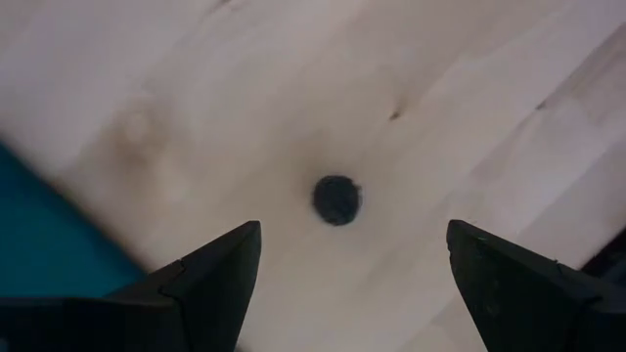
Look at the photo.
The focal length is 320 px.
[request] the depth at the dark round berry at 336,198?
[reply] 14.4 cm
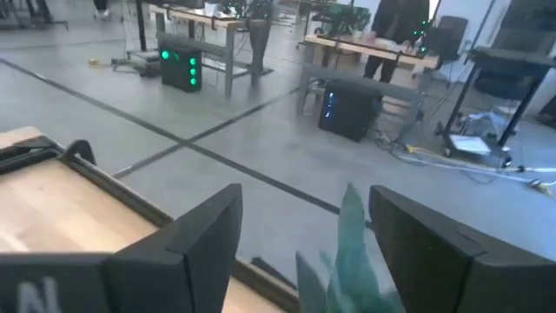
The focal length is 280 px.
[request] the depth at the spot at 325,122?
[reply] 308.8 cm
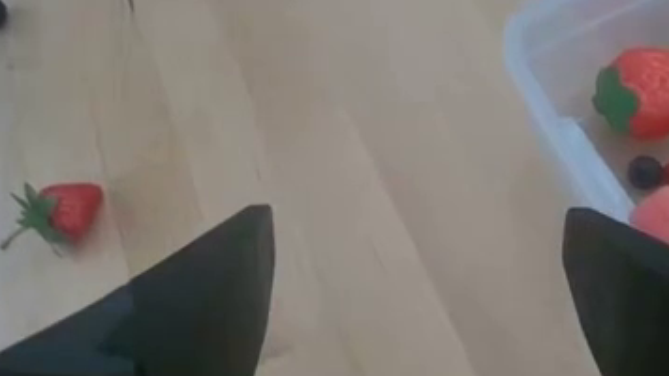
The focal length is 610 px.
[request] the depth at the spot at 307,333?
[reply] 30.2 cm
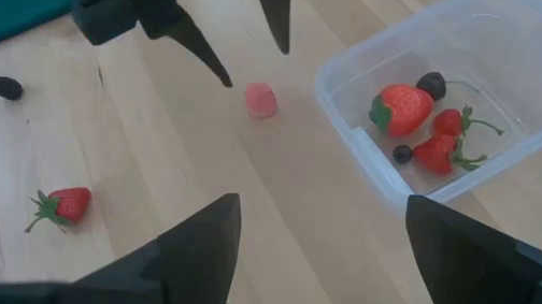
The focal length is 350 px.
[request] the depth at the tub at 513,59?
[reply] 27.0 cm
